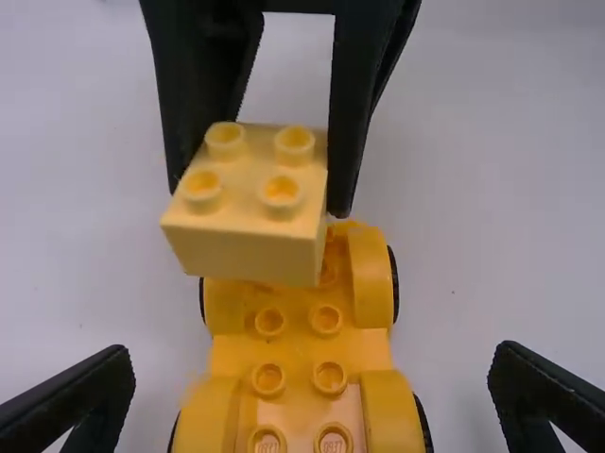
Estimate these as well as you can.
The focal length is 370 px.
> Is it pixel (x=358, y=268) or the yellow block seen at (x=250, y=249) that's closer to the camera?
the yellow block seen at (x=250, y=249)
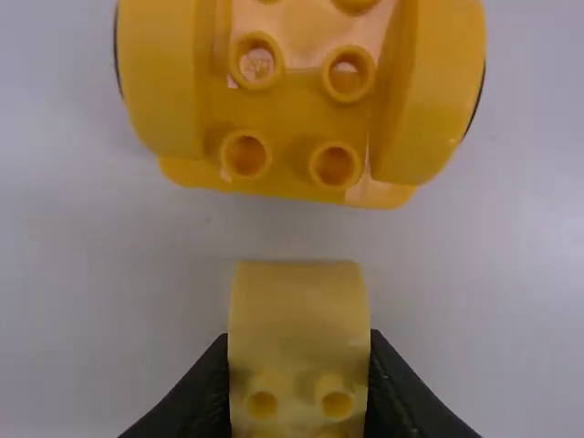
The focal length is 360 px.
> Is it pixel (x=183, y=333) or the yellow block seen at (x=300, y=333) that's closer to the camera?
the yellow block seen at (x=300, y=333)
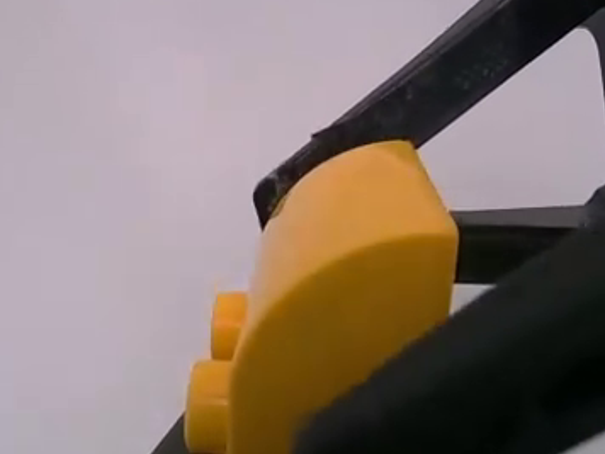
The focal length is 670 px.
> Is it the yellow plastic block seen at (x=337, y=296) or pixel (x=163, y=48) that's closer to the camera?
the yellow plastic block seen at (x=337, y=296)
